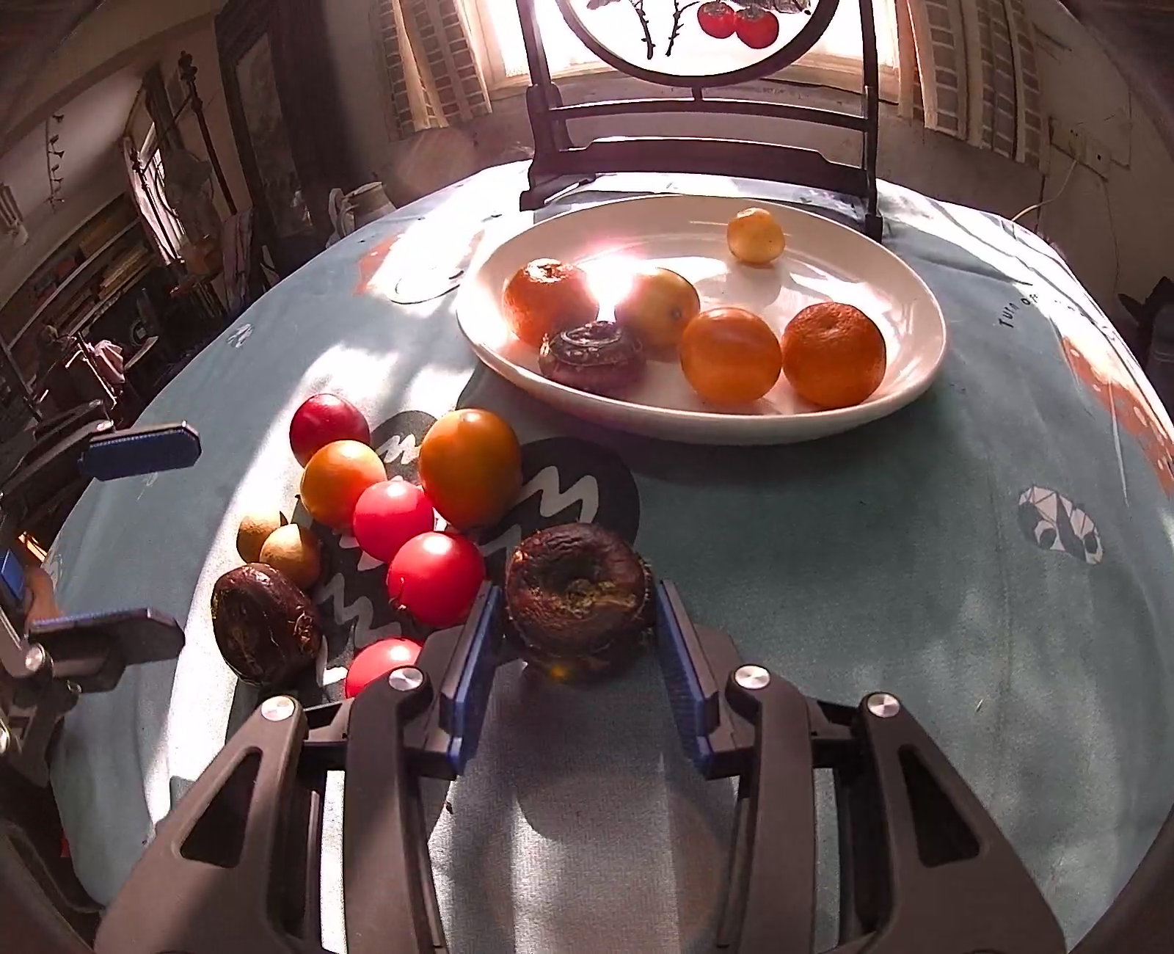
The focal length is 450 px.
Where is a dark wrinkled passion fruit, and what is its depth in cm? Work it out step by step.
Position in the image: (577, 584)
Endpoints: (571, 523), (590, 677)
Size in pixels = √((590 − 571)² + (677 − 523)²) = 155 px
Actual size ≈ 4.2 cm
Distance from the camera = focal length × actual size ÷ size in pixels = 450 × 4.2 ÷ 155 = 12.2 cm
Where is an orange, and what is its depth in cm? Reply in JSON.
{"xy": [833, 349], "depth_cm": 14.3}
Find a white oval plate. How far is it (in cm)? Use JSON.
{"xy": [829, 263], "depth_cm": 23.8}
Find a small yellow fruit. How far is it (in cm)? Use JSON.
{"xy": [756, 240], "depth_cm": 23.6}
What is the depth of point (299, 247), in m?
1.34
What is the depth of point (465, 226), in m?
0.40
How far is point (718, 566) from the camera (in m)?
0.14
